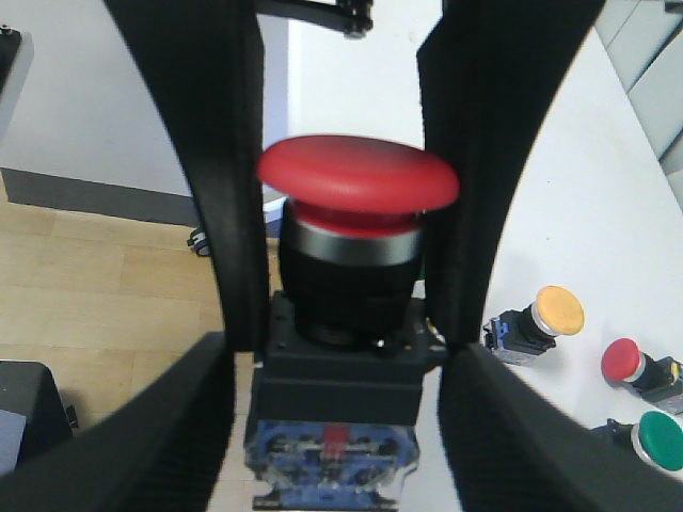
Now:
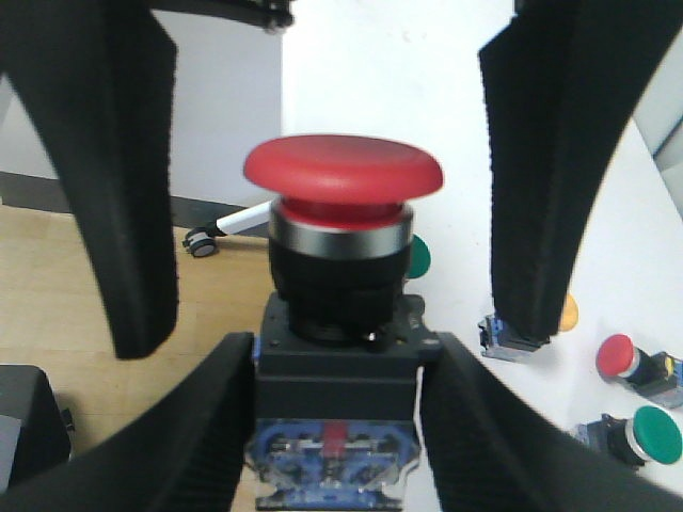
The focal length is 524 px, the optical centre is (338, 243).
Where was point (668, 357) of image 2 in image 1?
[674, 363]
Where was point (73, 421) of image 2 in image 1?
[76, 419]
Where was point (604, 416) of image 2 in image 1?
[610, 421]
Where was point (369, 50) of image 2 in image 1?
[376, 51]
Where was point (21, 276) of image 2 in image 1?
[27, 273]
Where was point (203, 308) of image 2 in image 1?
[207, 307]
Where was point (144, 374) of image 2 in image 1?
[148, 373]
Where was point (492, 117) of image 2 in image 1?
moved
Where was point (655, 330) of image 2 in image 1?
[661, 334]
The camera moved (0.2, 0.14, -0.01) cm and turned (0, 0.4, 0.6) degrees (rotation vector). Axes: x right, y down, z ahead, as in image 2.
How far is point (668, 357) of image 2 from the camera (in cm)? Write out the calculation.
Match in image 1: (674, 363)
Lens distortion: small
Corrected for the turn = (674, 363) rotated by (0, -0.4, -0.6) degrees = (670, 359)
Disparity in x = 670 - 668 = 2 px, too small to triangulate
Estimated depth ≈ 43.5 cm
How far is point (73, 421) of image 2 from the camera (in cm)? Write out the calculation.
Match in image 1: (76, 419)
Lens distortion: small
Corrected for the turn = (76, 419) rotated by (0, -0.4, -0.6) degrees = (73, 422)
Disparity in y = 422 - 421 = 1 px, too small to triangulate
Estimated depth ≈ 101.3 cm
